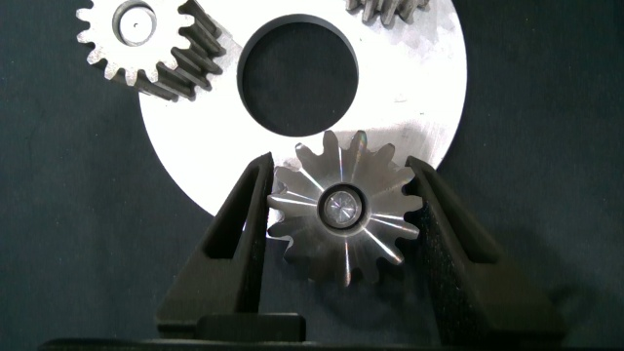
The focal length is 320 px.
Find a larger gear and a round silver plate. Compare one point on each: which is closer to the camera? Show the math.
Larger gear: at (341, 200), depth ~ 10.1 cm
Round silver plate: at (209, 136), depth ~ 13.8 cm
Depths: 10.1 < 13.8
Answer: larger gear
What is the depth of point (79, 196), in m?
0.147
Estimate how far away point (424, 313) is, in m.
0.140
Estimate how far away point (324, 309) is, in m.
0.143
